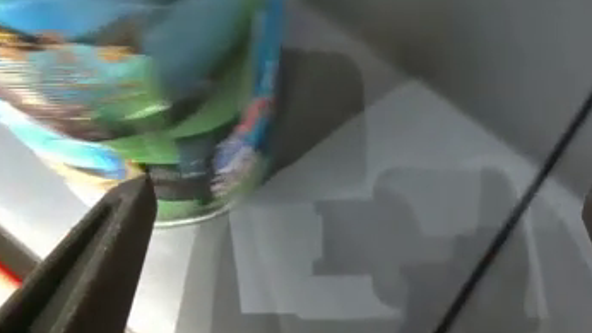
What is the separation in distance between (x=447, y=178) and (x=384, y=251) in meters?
0.037

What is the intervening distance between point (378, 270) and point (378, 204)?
24mm

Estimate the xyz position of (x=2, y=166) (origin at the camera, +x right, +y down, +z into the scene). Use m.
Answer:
(-0.093, 0.000, 0.186)

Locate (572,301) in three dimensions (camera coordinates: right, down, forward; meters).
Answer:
(0.099, 0.048, 0.190)

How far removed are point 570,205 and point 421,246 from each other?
0.204 ft

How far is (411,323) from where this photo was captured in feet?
0.594

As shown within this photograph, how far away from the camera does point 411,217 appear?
19.4 cm

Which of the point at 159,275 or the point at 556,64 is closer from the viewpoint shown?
the point at 159,275

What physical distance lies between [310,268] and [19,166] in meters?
0.099

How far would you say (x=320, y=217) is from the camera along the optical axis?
191 mm

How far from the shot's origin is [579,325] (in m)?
0.187

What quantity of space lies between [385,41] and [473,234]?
3.16 inches

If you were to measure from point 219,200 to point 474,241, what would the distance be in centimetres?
9.0

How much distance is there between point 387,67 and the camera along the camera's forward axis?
21.2cm

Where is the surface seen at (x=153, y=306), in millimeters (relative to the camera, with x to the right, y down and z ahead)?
(-44, 44, 175)

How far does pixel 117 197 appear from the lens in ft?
0.371

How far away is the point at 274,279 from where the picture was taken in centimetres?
18.2

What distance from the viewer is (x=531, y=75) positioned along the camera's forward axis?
0.219 meters

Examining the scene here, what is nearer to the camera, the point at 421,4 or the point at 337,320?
the point at 337,320

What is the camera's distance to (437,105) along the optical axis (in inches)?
8.27
